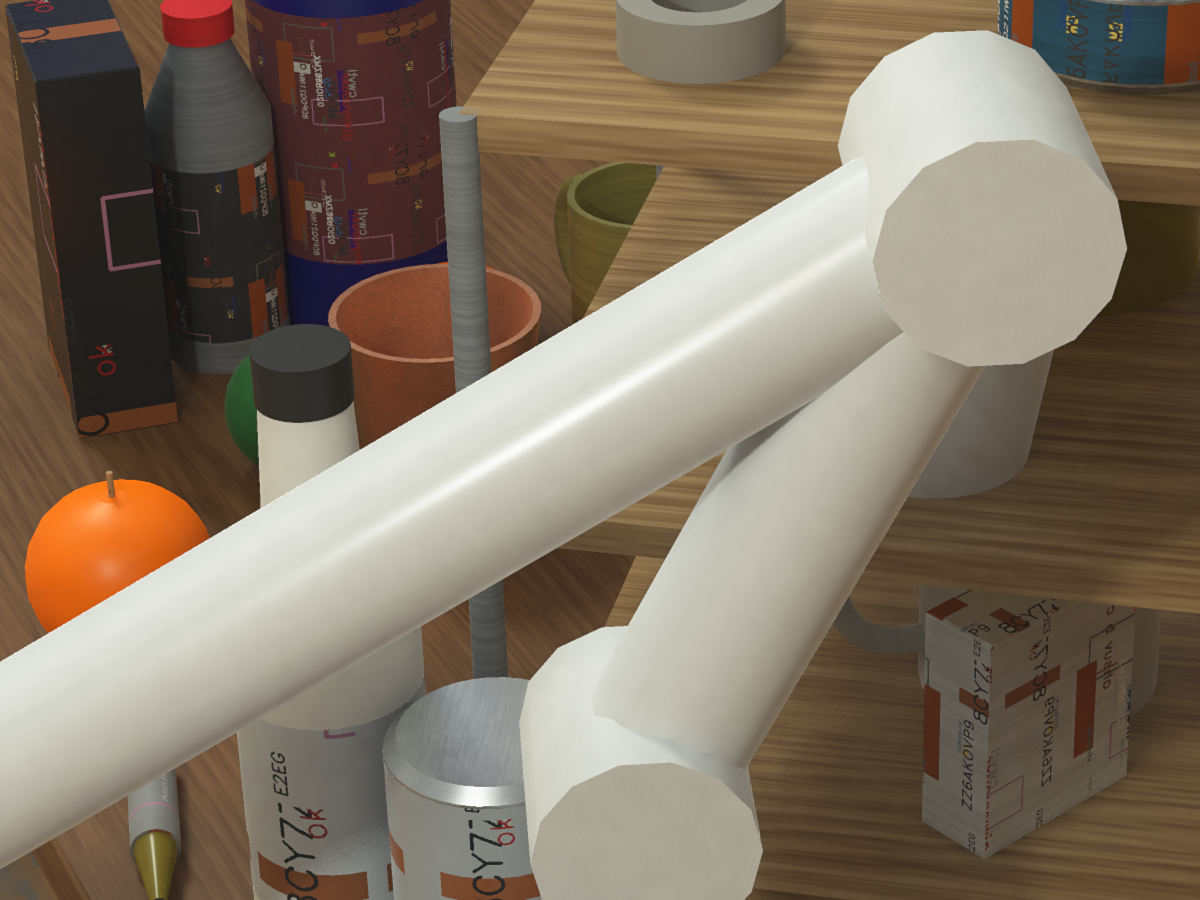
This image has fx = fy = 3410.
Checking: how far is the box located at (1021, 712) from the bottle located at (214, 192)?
Roughly 47.8 cm.
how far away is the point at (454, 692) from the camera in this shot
Roughly 104.2 cm.
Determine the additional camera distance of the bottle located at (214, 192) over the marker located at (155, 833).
Roughly 27.6 cm.
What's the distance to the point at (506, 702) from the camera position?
Roughly 103.6 cm.
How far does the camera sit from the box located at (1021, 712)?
Roughly 112.6 cm.
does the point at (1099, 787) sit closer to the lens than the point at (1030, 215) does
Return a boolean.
False
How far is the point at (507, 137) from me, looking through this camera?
Roughly 101.8 cm.
